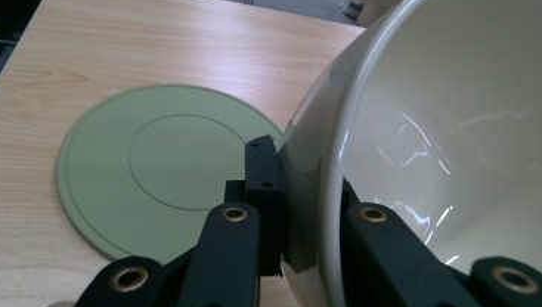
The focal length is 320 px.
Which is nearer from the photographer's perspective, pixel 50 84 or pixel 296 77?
pixel 50 84

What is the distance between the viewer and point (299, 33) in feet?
1.310

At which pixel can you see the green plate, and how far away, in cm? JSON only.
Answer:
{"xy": [157, 176], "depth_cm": 19.4}

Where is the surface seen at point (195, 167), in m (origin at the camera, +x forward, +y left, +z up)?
(0.207, 0.049, -0.009)

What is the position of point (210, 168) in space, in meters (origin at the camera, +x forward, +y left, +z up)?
(0.211, 0.040, -0.010)

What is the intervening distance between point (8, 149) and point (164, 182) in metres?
0.093

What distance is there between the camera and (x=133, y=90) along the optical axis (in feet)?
0.773

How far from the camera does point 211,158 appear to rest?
21.7 centimetres

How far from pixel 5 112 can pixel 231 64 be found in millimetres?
184

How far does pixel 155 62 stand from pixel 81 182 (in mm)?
137

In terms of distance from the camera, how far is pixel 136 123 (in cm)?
21.6

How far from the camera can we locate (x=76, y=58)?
246 millimetres

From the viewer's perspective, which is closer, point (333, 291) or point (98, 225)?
point (333, 291)

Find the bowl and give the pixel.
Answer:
(460, 139)

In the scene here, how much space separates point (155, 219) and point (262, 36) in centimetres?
26.1

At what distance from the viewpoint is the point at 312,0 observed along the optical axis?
2.344 m

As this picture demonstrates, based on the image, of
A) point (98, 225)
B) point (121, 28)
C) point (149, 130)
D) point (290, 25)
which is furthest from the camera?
point (290, 25)

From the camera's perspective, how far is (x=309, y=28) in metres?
0.419

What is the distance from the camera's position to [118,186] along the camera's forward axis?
18.1cm
